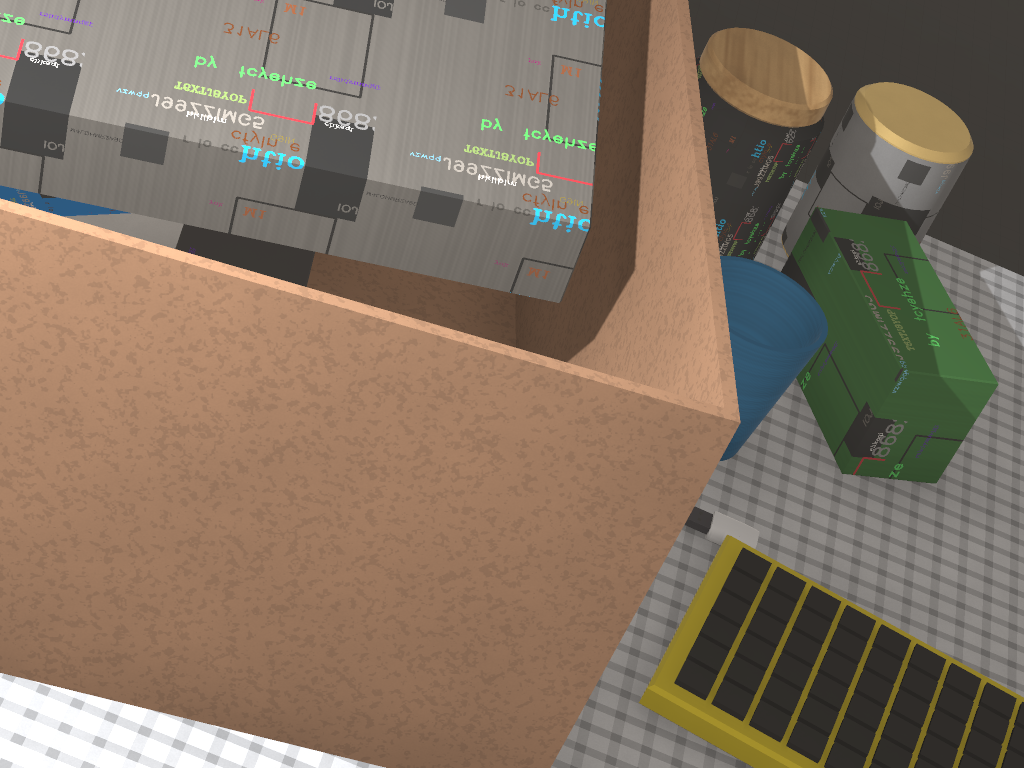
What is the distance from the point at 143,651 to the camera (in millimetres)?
960

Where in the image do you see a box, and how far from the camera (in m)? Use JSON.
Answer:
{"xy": [886, 349], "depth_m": 1.251}

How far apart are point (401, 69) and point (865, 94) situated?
1.333 feet

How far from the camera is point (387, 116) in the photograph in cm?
103.5

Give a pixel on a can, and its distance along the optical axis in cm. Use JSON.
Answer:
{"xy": [887, 160], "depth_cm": 135.5}

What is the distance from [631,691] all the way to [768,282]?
10.12 inches

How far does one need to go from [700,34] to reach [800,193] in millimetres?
2196

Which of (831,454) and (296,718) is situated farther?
(831,454)

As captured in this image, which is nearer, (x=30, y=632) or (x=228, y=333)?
(x=228, y=333)

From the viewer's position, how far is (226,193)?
1024mm

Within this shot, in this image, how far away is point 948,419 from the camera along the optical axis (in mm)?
1269

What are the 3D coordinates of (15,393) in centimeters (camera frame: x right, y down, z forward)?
(-18.0, 0.3, 87.9)

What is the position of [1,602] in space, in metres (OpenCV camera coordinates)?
(-0.199, 0.085, 0.943)

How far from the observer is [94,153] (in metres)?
1.011

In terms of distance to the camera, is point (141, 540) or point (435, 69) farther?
point (435, 69)

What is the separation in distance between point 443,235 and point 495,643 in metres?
0.185

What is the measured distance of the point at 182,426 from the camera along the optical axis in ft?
2.915

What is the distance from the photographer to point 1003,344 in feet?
4.721

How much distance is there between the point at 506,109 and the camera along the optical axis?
1.054 metres
